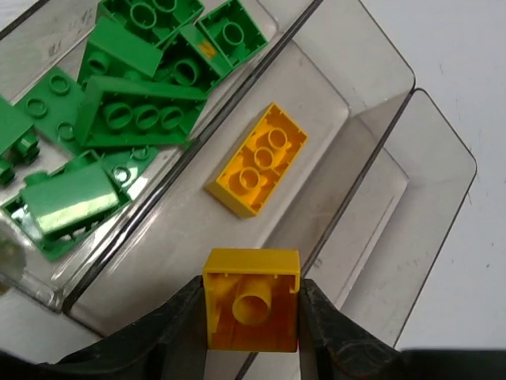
Is `depth(the orange lego at column 261, row 158) - depth(the yellow lego at column 251, row 317)` positive or negative? Answer: positive
If y counts upward from the bottom of the image, does min(y of the yellow lego at column 251, row 317, y of the orange lego at column 261, row 158) equal the y of the yellow lego at column 251, row 317? Answer: yes
